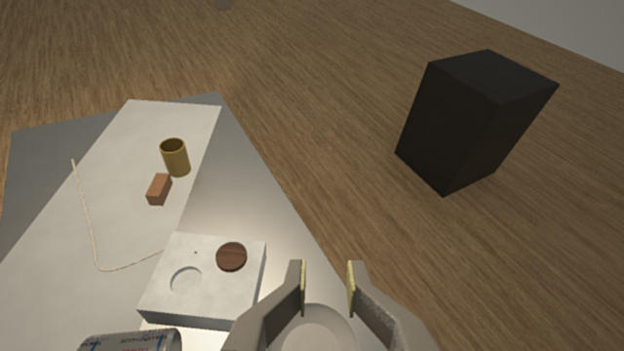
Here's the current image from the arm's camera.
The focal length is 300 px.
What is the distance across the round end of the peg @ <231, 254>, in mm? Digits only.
48

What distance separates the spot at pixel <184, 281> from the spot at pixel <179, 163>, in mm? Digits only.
272

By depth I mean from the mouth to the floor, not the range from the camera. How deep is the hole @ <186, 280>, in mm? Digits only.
10

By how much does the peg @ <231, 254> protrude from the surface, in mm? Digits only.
11

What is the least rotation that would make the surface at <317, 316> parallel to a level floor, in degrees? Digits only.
51

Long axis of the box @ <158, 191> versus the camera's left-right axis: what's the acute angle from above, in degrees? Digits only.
90

